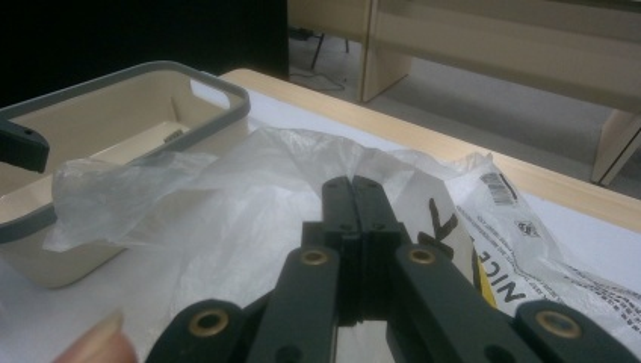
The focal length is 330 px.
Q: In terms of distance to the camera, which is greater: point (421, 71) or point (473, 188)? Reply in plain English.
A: point (421, 71)
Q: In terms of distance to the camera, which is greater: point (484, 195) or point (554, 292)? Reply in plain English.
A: point (484, 195)
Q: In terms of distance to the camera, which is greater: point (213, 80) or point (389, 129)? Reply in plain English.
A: point (389, 129)
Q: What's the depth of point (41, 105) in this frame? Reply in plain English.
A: The depth is 36.6 cm.
